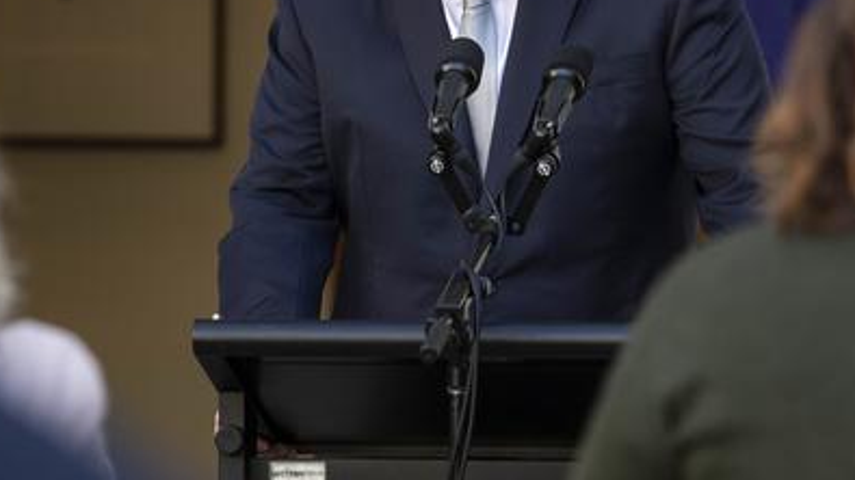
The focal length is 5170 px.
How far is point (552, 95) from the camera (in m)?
5.33
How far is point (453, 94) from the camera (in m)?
5.32
